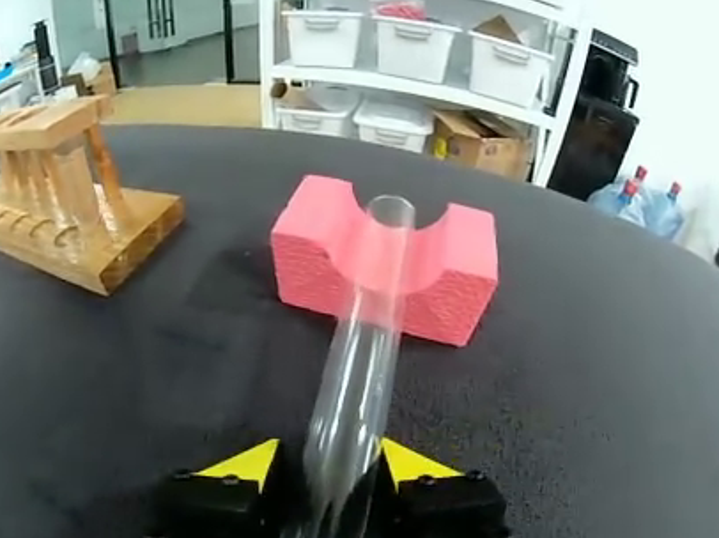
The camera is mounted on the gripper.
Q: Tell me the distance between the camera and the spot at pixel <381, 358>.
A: Roughly 112mm
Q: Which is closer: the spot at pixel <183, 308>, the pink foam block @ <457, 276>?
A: The pink foam block @ <457, 276>
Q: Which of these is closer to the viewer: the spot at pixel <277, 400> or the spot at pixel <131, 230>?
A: The spot at pixel <277, 400>
